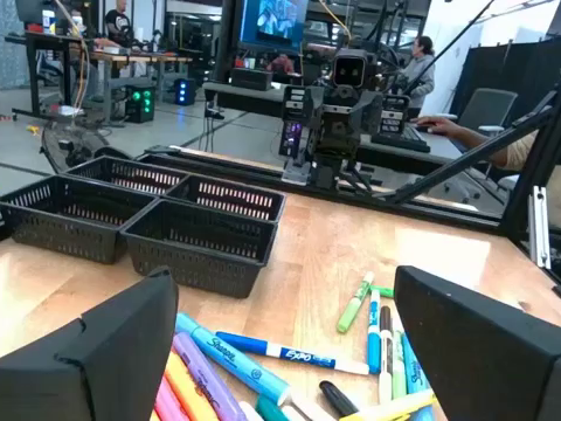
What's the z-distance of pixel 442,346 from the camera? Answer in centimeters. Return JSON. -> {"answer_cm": 8.8}
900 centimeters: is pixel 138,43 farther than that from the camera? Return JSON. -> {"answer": false}
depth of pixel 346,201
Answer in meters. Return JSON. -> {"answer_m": 0.748}
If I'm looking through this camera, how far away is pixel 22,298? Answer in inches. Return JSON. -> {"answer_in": 12.9}
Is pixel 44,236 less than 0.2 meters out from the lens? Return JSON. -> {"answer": false}
